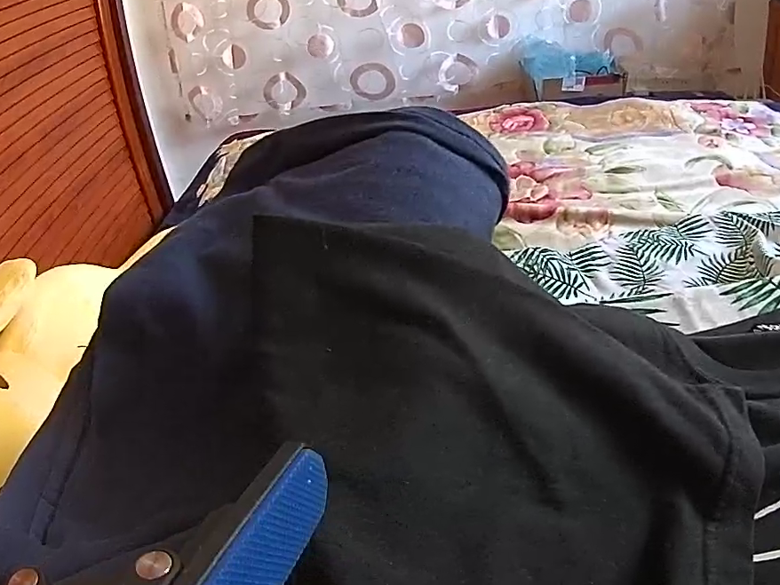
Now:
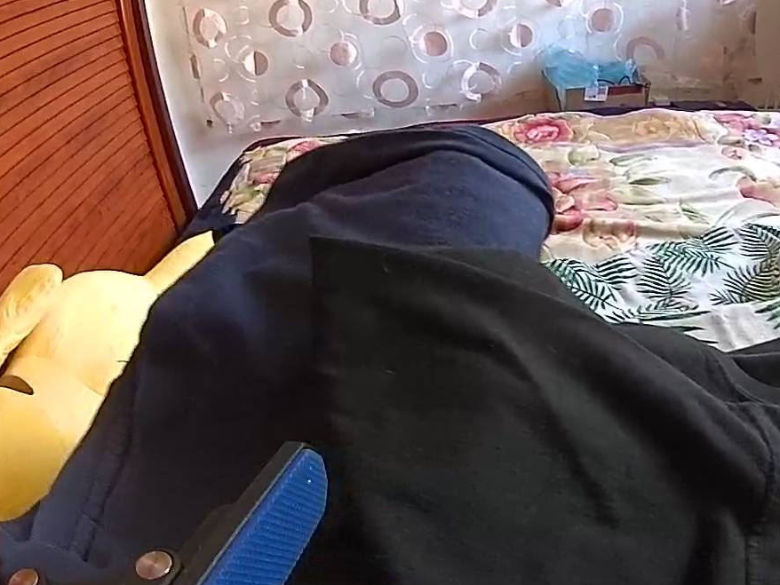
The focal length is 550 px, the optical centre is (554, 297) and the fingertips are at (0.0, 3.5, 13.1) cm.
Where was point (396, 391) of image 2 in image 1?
[333, 369]
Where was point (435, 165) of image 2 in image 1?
[385, 145]
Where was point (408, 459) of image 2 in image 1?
[342, 436]
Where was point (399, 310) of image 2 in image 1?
[340, 288]
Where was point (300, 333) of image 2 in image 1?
[245, 313]
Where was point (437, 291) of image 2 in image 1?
[379, 268]
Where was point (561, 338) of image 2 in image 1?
[504, 315]
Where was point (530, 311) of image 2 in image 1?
[472, 287]
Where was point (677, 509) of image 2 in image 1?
[629, 492]
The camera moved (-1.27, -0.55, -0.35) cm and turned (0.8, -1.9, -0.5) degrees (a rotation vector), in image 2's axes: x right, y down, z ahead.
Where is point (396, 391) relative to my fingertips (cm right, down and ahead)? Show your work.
In image 1: (333, 369)
Lens distortion: too large to triangulate
Estimated depth ≈ 15.5 cm
Right of the camera ≈ -4.6 cm
Down from the camera ≈ 2.8 cm
From the fingertips = (right, down, depth) − fingertips = (-4.6, 2.8, 15.5) − (0.0, 3.5, 13.1) = (-4.6, -0.7, 2.4) cm
If I closed now, would that point be between the fingertips? no
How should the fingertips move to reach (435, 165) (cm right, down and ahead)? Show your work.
In image 1: (385, 145)
Lens distortion: too large to triangulate
Estimated depth ≈ 22.9 cm
Right of the camera ≈ -5.1 cm
Down from the camera ≈ -5.7 cm
From the fingertips = (right, down, depth) − fingertips = (-5.1, -5.7, 22.9) − (0.0, 3.5, 13.1) = (-5.1, -9.2, 9.8) cm
If I closed now, would that point be between the fingertips? no
